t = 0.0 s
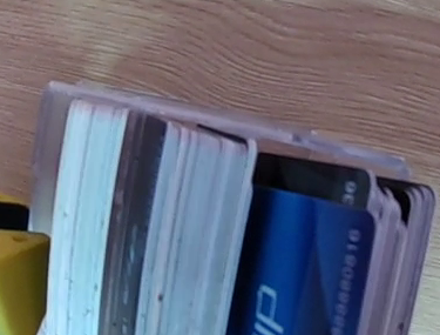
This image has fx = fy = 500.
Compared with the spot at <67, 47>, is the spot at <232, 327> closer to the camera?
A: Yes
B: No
A: Yes
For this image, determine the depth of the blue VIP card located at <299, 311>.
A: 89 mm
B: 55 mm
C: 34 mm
A: 89 mm
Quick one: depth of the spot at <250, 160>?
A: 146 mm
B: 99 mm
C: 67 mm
B: 99 mm
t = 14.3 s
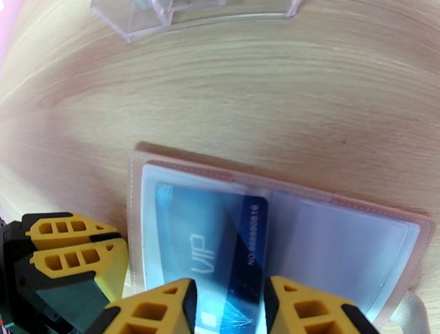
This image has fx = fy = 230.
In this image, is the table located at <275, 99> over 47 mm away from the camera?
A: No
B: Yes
B: Yes
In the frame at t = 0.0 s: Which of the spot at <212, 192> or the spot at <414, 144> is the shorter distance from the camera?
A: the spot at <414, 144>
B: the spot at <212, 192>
B: the spot at <212, 192>
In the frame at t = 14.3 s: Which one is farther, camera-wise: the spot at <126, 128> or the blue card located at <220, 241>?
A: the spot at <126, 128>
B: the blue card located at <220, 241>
A: the spot at <126, 128>
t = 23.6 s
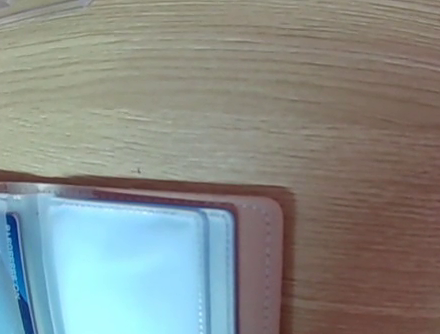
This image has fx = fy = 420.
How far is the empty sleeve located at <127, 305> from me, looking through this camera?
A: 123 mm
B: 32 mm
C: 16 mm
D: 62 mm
A: 123 mm
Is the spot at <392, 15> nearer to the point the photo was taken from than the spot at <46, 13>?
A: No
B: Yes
B: Yes
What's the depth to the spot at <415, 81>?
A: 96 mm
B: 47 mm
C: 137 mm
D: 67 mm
A: 96 mm
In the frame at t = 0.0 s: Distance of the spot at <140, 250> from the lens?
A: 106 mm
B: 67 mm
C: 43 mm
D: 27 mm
A: 106 mm
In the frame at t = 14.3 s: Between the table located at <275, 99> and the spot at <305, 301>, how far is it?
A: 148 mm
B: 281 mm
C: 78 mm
C: 78 mm
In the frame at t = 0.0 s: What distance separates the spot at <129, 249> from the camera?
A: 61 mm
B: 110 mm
B: 110 mm
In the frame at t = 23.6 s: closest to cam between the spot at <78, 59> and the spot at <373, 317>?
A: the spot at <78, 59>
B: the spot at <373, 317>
B: the spot at <373, 317>
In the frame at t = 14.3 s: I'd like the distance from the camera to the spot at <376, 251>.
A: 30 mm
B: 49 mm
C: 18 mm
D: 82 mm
D: 82 mm
